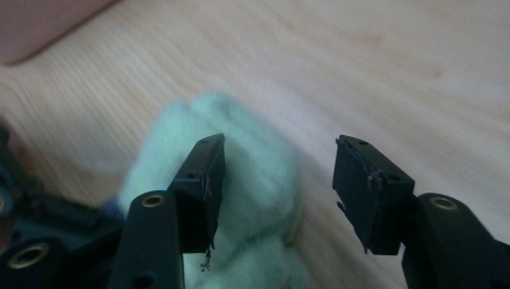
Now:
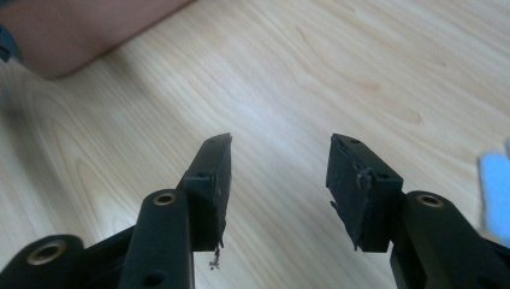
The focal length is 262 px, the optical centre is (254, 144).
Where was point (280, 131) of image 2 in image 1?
[256, 102]
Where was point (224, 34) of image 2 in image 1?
[195, 0]
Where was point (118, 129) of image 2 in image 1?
[71, 113]
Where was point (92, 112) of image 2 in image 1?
[45, 97]
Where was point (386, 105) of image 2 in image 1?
[392, 60]
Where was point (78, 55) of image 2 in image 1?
[32, 36]
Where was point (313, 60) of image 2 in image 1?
[298, 17]
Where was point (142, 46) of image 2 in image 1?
[105, 22]
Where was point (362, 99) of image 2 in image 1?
[360, 55]
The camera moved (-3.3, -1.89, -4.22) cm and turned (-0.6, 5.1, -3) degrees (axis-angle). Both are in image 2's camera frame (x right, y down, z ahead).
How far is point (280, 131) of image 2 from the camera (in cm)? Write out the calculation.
In image 1: (256, 102)
Lens distortion: small
Corrected for the turn = (256, 102) rotated by (0.6, -5.1, 3) degrees = (235, 99)
Shift in x = 235 - 280 = -45 px
Pixels from centre = 235 - 254 = -19 px
Depth = (focal length * move right - pixels from centre * move ahead) / shift = (262 * (-3.3) - (-19) * (-4.22)) / (-45) = (-864.6 - 80.18) / (-45) = -944.78 / (-45) = 21.0 cm
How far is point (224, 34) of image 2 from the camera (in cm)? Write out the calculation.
In image 1: (195, 0)
Lens distortion: small
Corrected for the turn = (195, 0) rotated by (0.6, -5.1, 3) degrees = (178, -11)
Shift in x = 178 - 224 = -46 px
Pixels from centre = 178 - 254 = -76 px
Depth = (focal length * move right - pixels from centre * move ahead) / shift = (262 * (-3.3) - (-76) * (-4.22)) / (-46) = (-864.6 - 320.72) / (-46) = -1185.32 / (-46) = 25.8 cm
